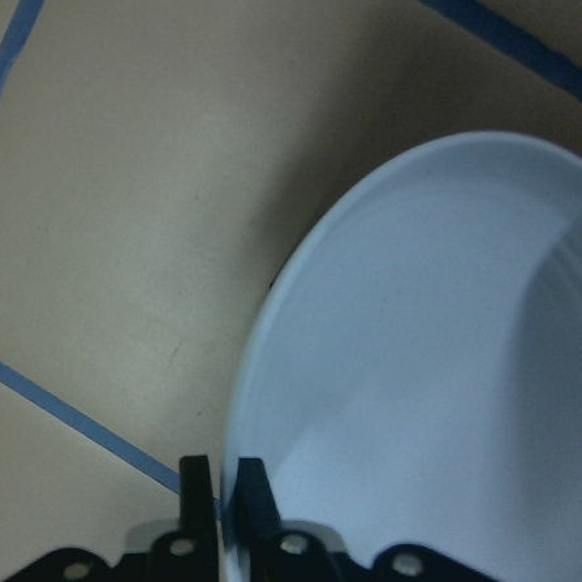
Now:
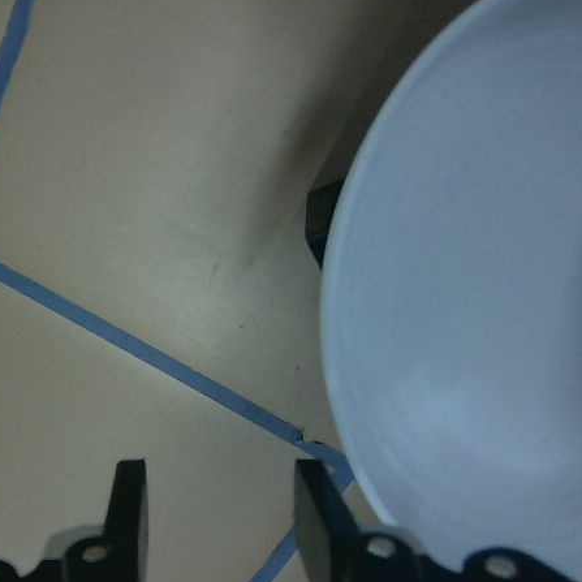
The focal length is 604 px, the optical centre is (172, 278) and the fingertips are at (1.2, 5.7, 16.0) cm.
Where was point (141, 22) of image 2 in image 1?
[113, 104]
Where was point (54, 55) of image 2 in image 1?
[23, 129]
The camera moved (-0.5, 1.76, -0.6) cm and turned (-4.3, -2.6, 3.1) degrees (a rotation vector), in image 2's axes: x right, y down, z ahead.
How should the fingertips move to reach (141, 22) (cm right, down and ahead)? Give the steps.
In image 1: (113, 104)
Lens distortion: small
Corrected for the turn = (113, 104) rotated by (4.3, 2.6, -3.1) degrees = (129, 57)
Parallax in y = 57 − 22 = 35 px
Pixels from centre = 57 − 278 = -221 px
Depth = (focal length × move down − pixels from centre × move ahead) / parallax = (604 × 1.76 − (-221) × (-0.6)) / 35 = (1063.04 − 132.6) / 35 = 930.44 / 35 = 26.6 cm
Right of the camera = (x − centre x) × depth / focal length = (141 − 172) × 26.6 / 604 = -1.4 cm
Down from the camera = (y − centre y) × depth / focal length = (22 − 278) × 26.6 / 604 = -11.3 cm
Offset = (right, down, depth) − fingertips = (-1.4, -11.3, 26.6) − (1.2, 5.7, 16.0) = (-2.6, -17.0, 10.6) cm
Between the fingers? no
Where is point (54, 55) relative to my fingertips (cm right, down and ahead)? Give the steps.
In image 1: (23, 129)
Lens distortion: small
Corrected for the turn = (23, 129) rotated by (4.3, 2.6, -3.1) degrees = (40, 89)
Parallax in y = 89 − 55 = 34 px
Pixels from centre = 89 − 278 = -189 px
Depth = (focal length × move down − pixels from centre × move ahead) / parallax = (604 × 1.76 − (-189) × (-0.6)) / 34 = (1063.04 − 113.4) / 34 = 949.64 / 34 = 27.9 cm
Right of the camera = (x − centre x) × depth / focal length = (54 − 172) × 27.9 / 604 = -5.5 cm
Down from the camera = (y − centre y) × depth / focal length = (55 − 278) × 27.9 / 604 = -10.3 cm
Offset = (right, down, depth) − fingertips = (-5.5, -10.3, 27.9) − (1.2, 5.7, 16.0) = (-6.7, -16.0, 11.9) cm
Between the fingers? no
